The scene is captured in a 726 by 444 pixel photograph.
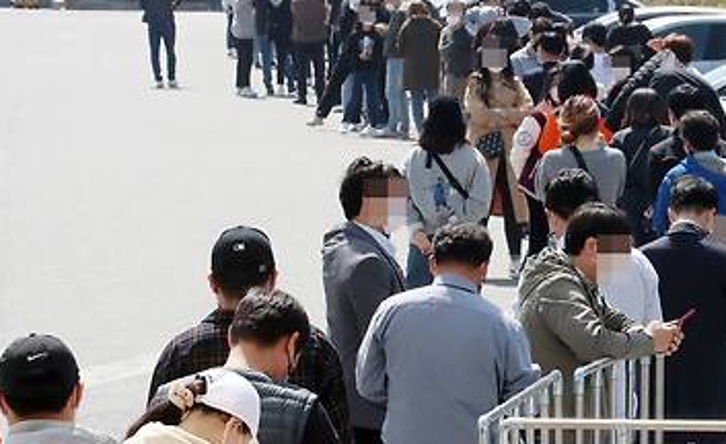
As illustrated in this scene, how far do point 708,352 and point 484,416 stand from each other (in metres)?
2.23

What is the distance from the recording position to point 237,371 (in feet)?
23.9

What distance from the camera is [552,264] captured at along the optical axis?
947 cm

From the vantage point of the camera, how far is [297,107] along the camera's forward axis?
115ft

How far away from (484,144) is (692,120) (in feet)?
16.3

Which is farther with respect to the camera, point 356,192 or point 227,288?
point 356,192

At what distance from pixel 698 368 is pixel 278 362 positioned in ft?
10.5

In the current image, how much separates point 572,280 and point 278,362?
7.29ft

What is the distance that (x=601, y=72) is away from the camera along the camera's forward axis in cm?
2244

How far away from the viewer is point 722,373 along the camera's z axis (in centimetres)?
1022

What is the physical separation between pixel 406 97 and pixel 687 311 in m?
20.4

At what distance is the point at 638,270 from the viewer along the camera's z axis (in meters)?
9.86

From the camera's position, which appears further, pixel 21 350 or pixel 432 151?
pixel 432 151

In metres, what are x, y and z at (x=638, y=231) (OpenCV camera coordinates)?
(1.58, 0.05, 15.49)

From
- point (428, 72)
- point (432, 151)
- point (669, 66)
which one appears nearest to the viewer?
point (432, 151)

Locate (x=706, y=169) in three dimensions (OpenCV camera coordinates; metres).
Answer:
(1.69, -0.26, 13.27)

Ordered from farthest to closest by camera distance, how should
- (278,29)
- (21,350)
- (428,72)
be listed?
(278,29), (428,72), (21,350)

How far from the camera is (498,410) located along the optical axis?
321 inches

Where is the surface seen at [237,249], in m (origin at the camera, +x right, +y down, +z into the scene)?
(-0.38, 0.08, 8.28)

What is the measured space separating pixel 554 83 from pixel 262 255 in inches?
410

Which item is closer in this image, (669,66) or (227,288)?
(227,288)

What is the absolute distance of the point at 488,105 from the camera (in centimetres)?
1821

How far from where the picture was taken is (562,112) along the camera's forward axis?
49.7 feet
